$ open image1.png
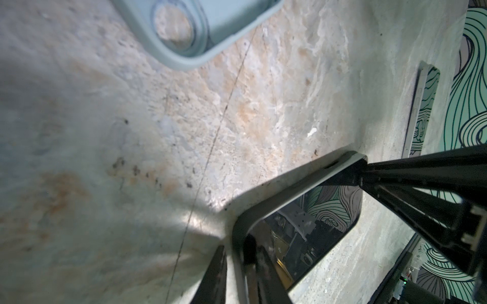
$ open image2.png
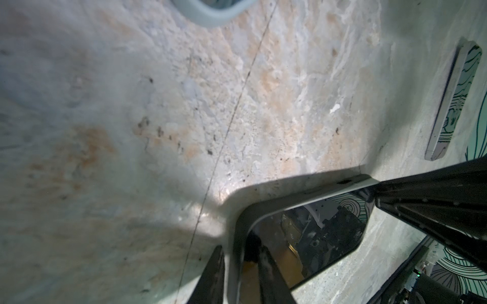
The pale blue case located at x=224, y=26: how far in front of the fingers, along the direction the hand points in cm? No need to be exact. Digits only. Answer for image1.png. 3
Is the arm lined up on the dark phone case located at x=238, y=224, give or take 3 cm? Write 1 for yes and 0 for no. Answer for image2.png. 1
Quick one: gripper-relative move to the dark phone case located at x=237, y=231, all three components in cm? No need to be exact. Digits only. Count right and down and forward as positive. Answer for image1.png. [0, -1, 1]
